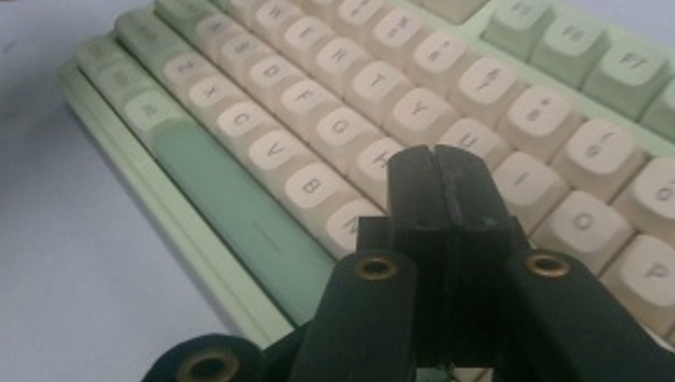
measured depth of the spot at pixel x=548, y=131	12.8 centimetres
the spot at pixel x=659, y=143 camera distance	12.4 centimetres
sensor-to-spot at pixel x=5, y=173 distance	22.2 centimetres
